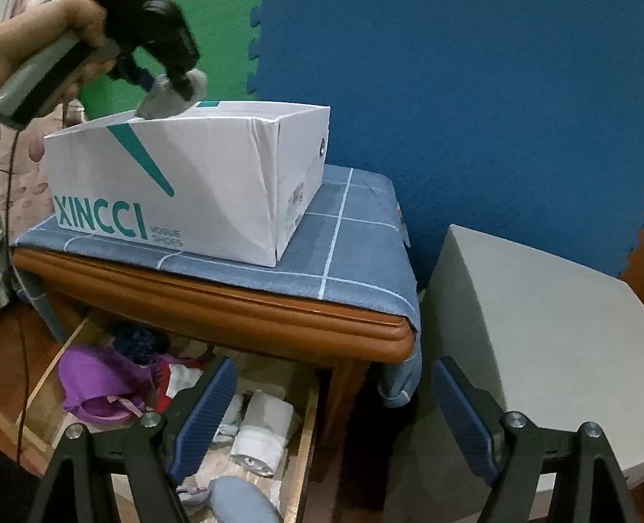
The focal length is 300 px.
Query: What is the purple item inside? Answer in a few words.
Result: an open wooden drawer
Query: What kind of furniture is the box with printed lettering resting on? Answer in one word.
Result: table
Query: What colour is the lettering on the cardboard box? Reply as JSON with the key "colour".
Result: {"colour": "teal"}
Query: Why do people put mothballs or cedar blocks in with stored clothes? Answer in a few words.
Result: to keep moths away
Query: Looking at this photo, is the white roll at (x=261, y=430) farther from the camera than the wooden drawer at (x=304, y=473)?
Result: Yes.
